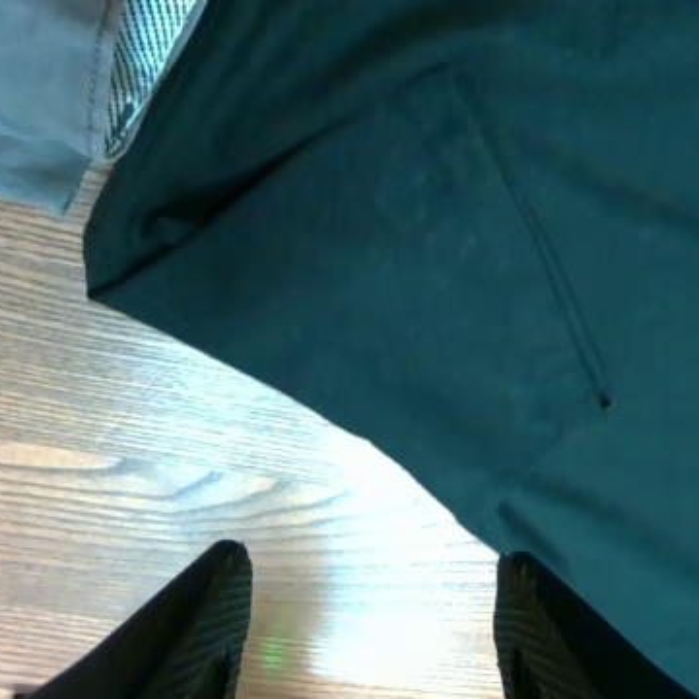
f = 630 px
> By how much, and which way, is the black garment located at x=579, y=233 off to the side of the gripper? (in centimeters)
7.3cm right
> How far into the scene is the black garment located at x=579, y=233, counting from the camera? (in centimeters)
roughly 22.6cm
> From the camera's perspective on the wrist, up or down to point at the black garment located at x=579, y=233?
up
